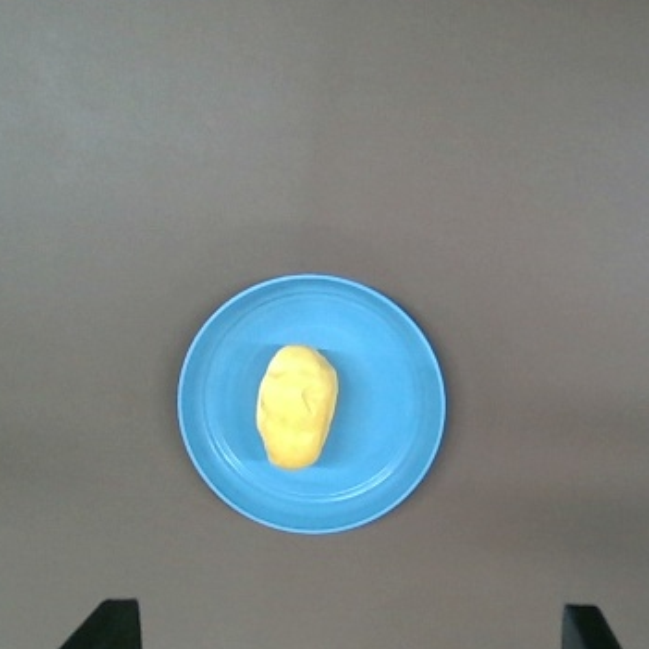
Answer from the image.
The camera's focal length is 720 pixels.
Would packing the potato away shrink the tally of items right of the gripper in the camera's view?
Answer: No
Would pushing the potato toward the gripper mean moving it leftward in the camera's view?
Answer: No
